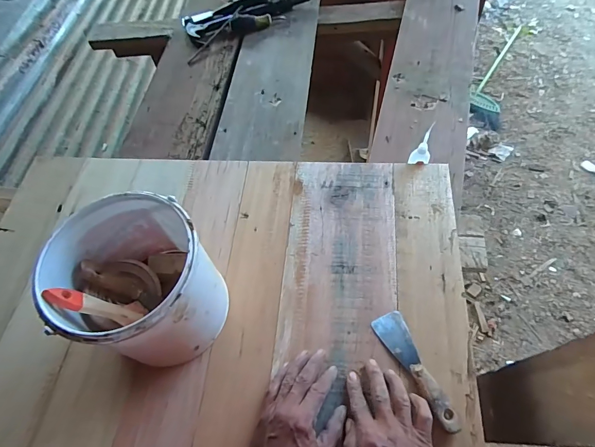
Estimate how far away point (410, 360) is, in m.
0.499
